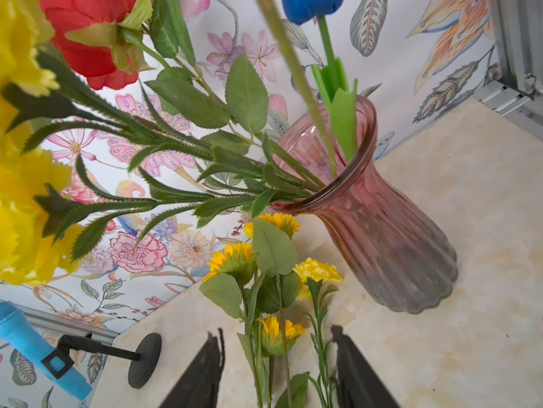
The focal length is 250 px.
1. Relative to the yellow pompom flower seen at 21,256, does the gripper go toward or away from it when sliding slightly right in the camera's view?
away from
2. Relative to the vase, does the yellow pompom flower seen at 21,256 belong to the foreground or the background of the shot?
the foreground
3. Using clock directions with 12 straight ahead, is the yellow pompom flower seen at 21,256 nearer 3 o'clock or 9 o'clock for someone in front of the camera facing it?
3 o'clock
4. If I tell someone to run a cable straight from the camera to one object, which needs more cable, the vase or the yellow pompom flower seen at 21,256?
the vase
